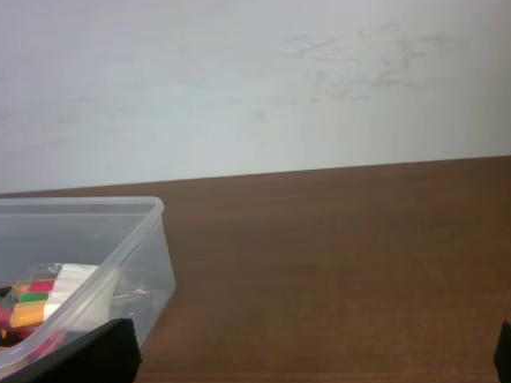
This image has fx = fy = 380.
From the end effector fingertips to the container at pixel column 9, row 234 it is 447 millimeters.
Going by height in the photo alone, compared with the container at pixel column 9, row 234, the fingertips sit lower.
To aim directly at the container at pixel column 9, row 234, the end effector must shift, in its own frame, down.
